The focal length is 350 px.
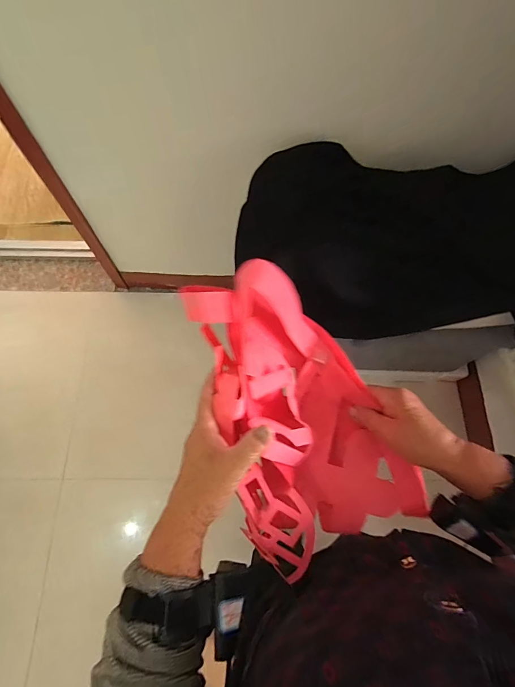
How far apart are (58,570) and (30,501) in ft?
0.826

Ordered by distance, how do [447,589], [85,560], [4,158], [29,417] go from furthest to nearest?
1. [4,158]
2. [29,417]
3. [85,560]
4. [447,589]

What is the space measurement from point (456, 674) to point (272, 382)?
25.3 cm

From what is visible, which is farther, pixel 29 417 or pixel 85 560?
pixel 29 417

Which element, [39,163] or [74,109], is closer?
[39,163]

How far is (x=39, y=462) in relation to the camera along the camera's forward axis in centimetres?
129.1

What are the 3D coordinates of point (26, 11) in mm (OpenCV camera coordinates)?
(-567, -814, 856)

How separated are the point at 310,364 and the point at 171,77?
105.7 centimetres

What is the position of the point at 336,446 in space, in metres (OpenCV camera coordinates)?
(0.099, 0.129, 0.438)

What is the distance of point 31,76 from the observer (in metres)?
0.929

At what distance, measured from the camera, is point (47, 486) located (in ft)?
4.148

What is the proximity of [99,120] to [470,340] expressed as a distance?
4.456ft

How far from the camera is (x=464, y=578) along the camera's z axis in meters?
0.270

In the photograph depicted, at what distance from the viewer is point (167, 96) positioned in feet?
3.504

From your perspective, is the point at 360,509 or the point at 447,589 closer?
the point at 447,589

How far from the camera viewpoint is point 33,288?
149.4 cm

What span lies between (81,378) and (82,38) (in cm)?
110.9

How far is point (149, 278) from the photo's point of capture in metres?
1.448

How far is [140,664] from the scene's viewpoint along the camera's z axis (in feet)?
0.865

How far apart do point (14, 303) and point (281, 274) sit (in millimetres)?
1536

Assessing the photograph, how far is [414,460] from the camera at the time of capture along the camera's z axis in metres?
0.386

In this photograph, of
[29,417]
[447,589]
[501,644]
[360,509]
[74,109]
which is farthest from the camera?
[29,417]

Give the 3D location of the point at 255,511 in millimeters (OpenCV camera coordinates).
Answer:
(-2, 175, 362)
